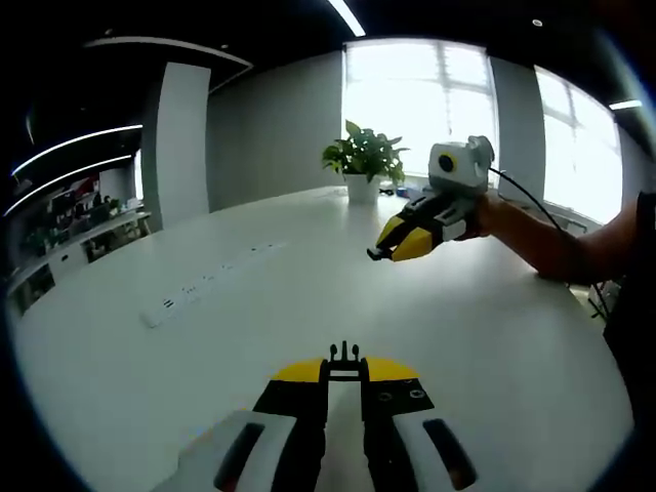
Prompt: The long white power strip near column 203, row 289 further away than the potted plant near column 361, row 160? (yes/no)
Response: no

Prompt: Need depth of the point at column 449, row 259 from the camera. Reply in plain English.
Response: 355 millimeters or so.

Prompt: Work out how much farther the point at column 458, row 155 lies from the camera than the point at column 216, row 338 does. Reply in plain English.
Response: Depth difference is 42 millimeters.

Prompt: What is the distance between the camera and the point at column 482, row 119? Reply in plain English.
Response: Estimated at 1494 millimeters.

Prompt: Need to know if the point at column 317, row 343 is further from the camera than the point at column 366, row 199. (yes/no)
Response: no

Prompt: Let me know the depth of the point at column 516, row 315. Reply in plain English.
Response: It's 194 millimeters away.

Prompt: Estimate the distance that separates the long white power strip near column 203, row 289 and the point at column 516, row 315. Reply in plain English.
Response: About 407 millimeters apart.

